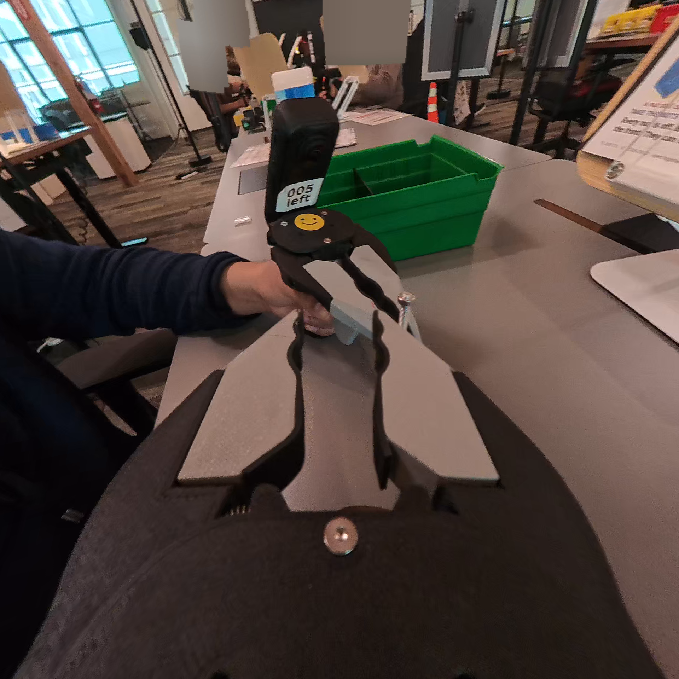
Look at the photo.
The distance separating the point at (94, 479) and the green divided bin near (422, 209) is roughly 46.4 centimeters.
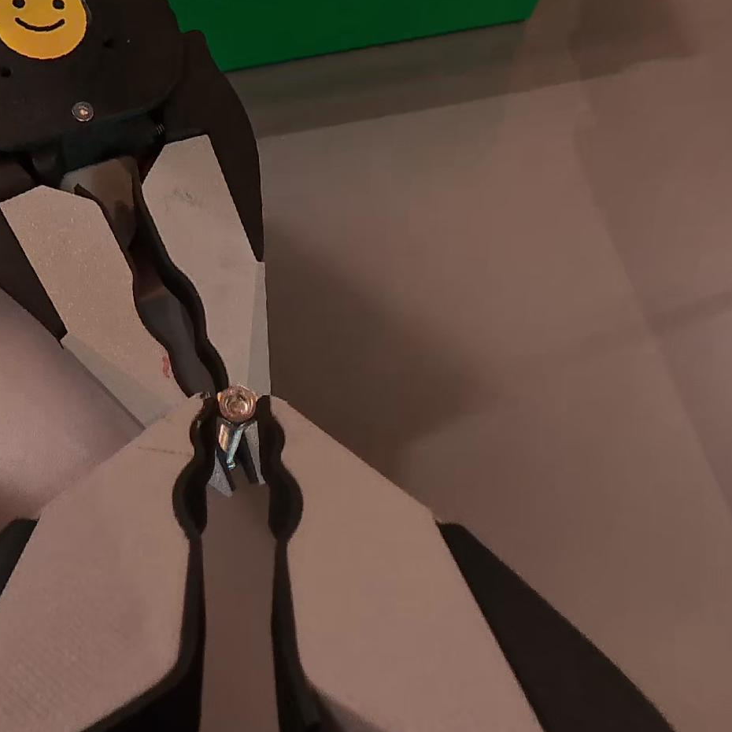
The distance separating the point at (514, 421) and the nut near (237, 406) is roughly 17.1 centimeters.
